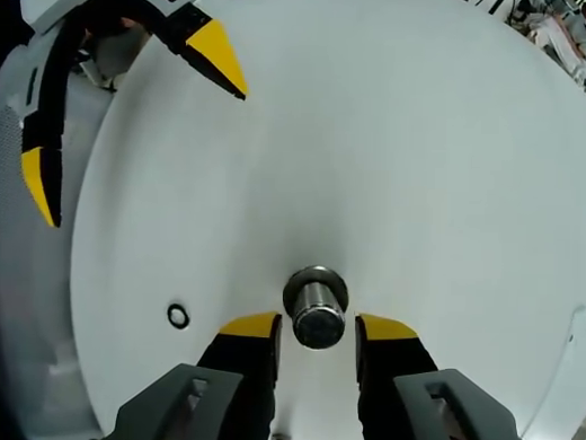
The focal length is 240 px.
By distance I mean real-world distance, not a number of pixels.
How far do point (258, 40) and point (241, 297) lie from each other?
0.690ft

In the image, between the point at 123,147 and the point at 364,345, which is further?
the point at 123,147

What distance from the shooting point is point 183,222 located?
152 mm

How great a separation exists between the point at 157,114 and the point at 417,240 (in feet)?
0.735

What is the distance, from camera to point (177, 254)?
0.492 ft

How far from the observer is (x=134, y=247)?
0.502ft

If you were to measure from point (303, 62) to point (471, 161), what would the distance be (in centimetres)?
15.6

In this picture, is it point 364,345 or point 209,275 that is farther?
point 209,275

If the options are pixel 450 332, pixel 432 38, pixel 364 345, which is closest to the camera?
pixel 364 345

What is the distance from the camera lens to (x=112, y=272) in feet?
0.500

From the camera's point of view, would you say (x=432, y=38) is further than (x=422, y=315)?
Yes

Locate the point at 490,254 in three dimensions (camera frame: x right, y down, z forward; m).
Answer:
(0.150, 0.028, 0.136)

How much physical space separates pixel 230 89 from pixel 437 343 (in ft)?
0.685

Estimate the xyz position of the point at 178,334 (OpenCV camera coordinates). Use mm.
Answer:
(-83, 82, 144)

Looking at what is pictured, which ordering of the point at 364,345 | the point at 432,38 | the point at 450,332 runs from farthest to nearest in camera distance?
the point at 432,38, the point at 450,332, the point at 364,345

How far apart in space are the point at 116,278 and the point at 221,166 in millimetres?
126

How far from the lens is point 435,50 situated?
159 mm

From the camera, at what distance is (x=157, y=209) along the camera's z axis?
0.155 meters

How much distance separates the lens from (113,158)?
6.47 inches

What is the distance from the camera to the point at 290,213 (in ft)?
0.487

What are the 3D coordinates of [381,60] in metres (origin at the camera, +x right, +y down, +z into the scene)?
(0.073, -0.135, 0.159)

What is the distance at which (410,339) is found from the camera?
0.074 m

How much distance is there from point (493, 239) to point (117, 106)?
1.172 feet
